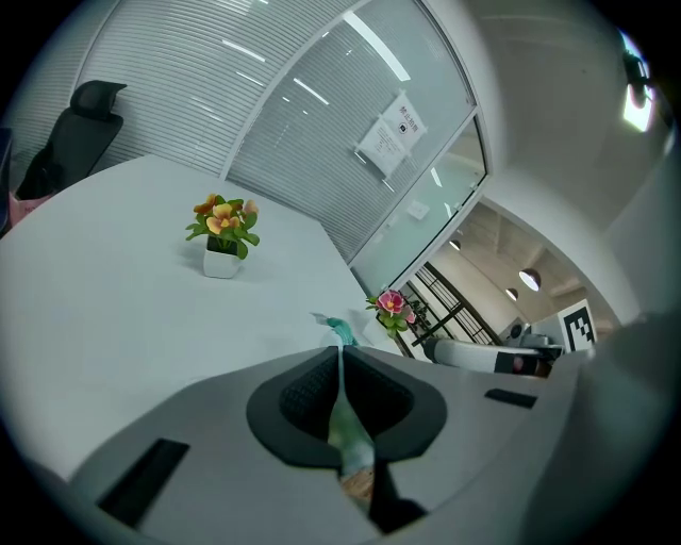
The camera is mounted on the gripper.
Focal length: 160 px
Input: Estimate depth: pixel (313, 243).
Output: 0.679 m.
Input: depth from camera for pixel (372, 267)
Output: 2.357 m.
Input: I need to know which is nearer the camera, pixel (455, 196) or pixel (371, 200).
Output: Pixel (371, 200).
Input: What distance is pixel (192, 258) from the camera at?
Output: 0.253 m.
